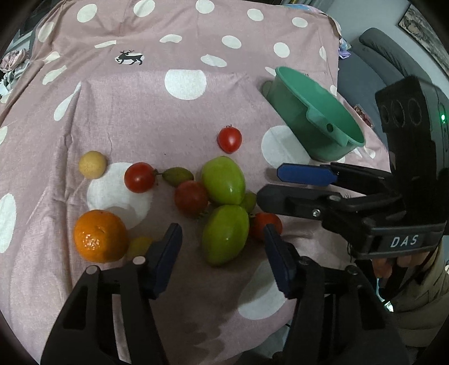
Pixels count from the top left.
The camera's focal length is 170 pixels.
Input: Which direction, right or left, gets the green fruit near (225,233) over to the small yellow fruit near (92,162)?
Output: left
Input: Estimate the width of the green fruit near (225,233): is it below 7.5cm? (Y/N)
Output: Y
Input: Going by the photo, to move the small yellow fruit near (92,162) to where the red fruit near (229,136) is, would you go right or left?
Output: right
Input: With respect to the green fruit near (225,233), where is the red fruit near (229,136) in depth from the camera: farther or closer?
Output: farther
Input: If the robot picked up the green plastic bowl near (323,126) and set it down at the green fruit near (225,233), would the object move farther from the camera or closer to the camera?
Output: closer
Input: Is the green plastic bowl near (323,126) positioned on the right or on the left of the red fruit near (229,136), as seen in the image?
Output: right
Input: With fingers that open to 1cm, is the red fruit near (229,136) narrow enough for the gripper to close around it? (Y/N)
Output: N
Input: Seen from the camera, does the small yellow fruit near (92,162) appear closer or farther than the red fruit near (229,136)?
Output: closer
